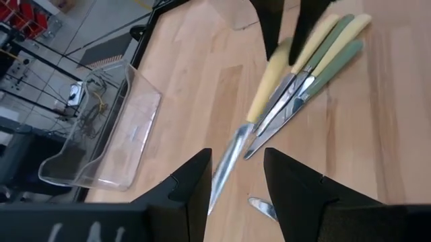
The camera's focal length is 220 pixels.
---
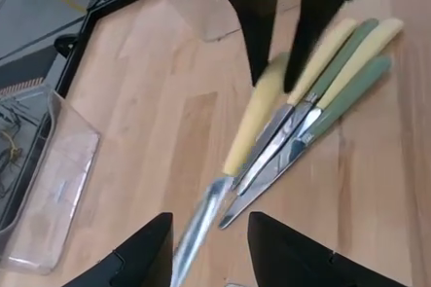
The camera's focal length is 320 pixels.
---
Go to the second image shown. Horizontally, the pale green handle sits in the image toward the right.
